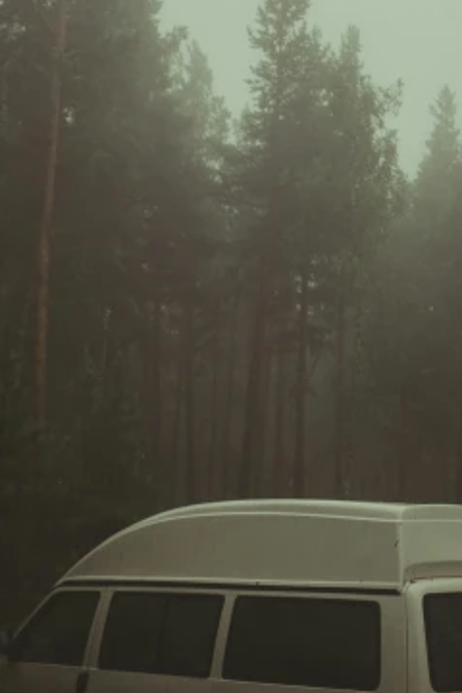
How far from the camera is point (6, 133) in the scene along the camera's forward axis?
36868 millimetres

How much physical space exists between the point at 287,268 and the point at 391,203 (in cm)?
599

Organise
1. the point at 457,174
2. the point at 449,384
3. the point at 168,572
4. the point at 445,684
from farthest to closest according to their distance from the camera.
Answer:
the point at 457,174
the point at 449,384
the point at 168,572
the point at 445,684

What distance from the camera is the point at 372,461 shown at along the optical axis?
184 feet

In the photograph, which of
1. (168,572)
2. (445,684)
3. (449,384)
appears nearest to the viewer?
(445,684)

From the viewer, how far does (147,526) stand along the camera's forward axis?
10146 millimetres

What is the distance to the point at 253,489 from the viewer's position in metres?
41.7

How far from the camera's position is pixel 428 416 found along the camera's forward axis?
41241 millimetres

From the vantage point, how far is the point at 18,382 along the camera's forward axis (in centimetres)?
1699

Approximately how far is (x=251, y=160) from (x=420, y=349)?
8.49 metres

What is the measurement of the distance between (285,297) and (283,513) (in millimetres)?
32898

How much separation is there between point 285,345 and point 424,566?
1382 inches

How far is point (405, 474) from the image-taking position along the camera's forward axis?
144 ft

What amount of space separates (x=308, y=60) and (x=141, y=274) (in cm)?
997

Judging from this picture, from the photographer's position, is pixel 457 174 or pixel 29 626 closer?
pixel 29 626

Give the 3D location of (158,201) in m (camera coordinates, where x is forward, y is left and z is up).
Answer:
(41.68, 2.41, 4.88)

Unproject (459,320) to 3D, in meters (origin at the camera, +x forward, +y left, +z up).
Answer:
(41.34, -7.65, 0.87)

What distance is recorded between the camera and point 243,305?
54.4 meters

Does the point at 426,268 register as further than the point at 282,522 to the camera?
Yes

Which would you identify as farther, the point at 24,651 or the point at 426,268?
the point at 426,268

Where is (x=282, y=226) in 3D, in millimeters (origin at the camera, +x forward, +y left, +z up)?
(40593, -1677, 3950)

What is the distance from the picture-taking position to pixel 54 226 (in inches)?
1412

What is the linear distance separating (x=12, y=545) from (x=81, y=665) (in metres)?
6.73
